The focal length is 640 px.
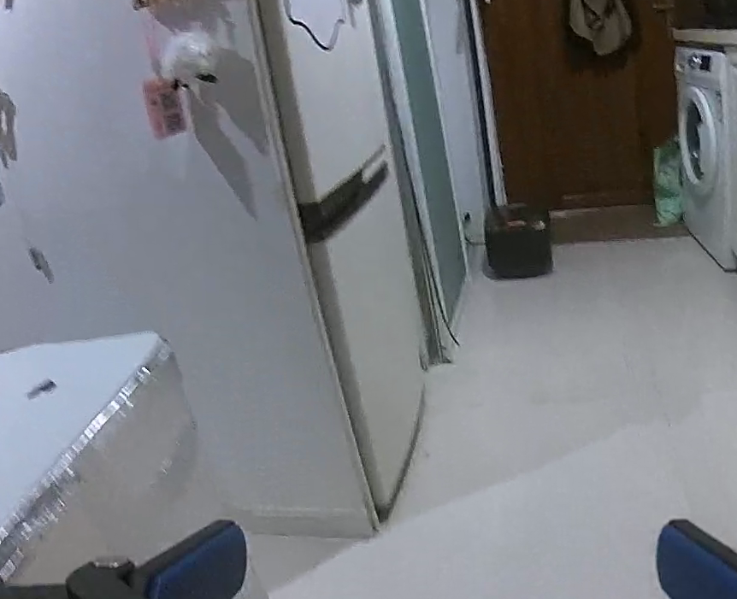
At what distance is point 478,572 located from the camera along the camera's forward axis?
3.730ft

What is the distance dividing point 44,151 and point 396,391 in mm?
947

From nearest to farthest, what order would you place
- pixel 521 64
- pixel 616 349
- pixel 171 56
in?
pixel 171 56 → pixel 616 349 → pixel 521 64

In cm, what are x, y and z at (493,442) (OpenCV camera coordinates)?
(30.4, 34.9, 151.2)

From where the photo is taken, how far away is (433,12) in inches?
98.46

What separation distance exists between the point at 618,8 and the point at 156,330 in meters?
2.466

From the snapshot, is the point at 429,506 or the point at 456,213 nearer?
the point at 429,506

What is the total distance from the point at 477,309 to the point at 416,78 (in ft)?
2.787

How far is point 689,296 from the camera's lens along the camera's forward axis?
2027mm

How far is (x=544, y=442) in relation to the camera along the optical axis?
1469 millimetres

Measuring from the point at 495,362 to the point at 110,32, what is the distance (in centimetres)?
139.5

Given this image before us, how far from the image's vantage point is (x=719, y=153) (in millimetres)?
2002

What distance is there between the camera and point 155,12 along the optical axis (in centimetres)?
95.4

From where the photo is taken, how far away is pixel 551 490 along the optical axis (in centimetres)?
130.6

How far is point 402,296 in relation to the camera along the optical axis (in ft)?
5.254

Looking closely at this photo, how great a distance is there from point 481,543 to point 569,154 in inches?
85.63

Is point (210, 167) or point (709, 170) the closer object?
point (210, 167)

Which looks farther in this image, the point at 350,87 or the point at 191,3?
the point at 350,87

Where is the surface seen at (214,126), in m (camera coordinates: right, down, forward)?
(-0.261, -0.289, 1.019)

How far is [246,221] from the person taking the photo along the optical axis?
42.40 inches

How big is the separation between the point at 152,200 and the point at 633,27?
2420 mm

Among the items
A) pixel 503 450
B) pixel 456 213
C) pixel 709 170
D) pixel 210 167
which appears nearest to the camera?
pixel 210 167

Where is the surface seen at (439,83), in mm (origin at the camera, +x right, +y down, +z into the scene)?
(274, -912, 2563)
